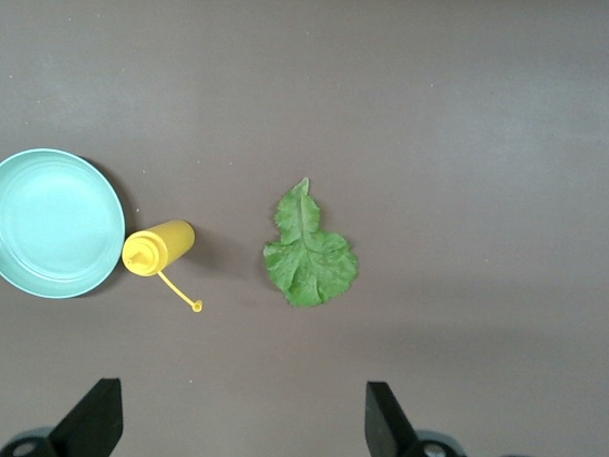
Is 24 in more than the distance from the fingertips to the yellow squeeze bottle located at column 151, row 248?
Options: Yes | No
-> Yes
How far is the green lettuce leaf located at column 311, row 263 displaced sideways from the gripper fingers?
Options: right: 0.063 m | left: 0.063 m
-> right: 0.063 m
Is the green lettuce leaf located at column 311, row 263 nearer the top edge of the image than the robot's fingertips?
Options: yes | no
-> yes
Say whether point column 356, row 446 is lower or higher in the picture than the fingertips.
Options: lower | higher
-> lower
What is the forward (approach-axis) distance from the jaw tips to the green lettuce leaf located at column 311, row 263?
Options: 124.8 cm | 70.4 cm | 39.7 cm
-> 39.7 cm
